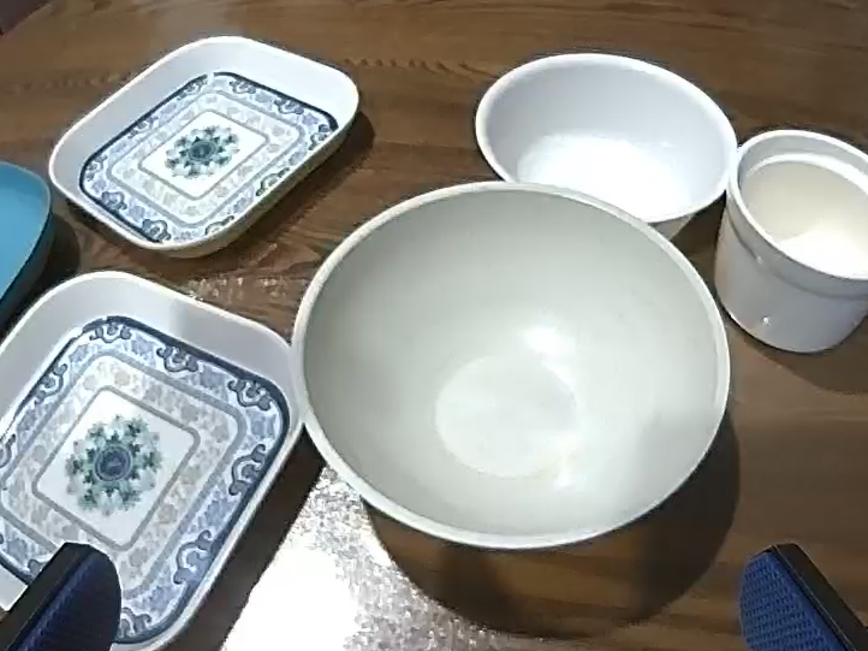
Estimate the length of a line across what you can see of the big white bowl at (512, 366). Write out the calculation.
Physical size ≈ 13.9 cm
Edges: (299, 391), (724, 338)
Apparent size = √((724 − 299)² + (391 − 338)²) = 428 px
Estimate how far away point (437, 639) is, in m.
0.23
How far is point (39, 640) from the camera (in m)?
0.08
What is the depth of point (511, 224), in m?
0.27
